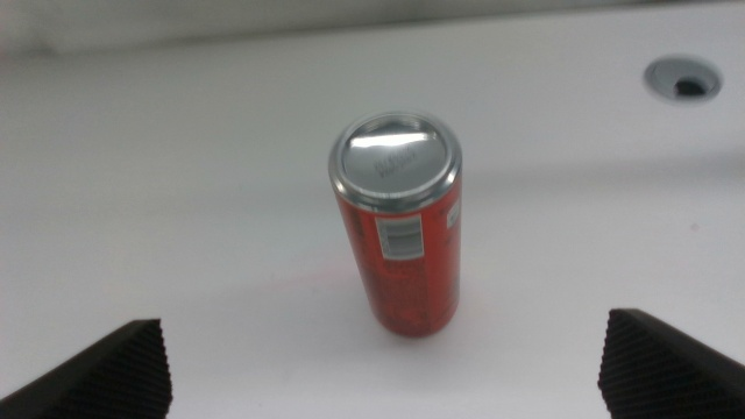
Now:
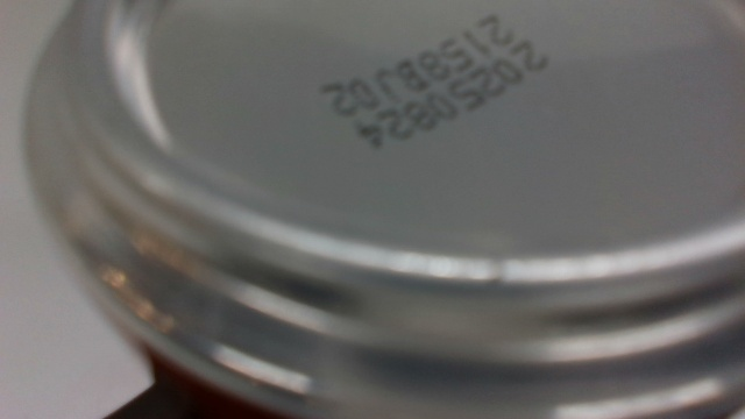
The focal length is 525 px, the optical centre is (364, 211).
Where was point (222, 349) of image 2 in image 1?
on the gripper
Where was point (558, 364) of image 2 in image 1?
on the gripper
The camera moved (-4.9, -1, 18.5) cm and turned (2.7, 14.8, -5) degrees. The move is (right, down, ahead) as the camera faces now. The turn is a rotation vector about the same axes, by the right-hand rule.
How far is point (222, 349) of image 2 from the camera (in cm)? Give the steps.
Match in image 1: it moves with the camera, so can't triangulate
Depth ~ 9.8 cm
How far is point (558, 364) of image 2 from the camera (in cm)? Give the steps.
Match in image 1: it moves with the camera, so can't triangulate
Depth ~ 9.9 cm
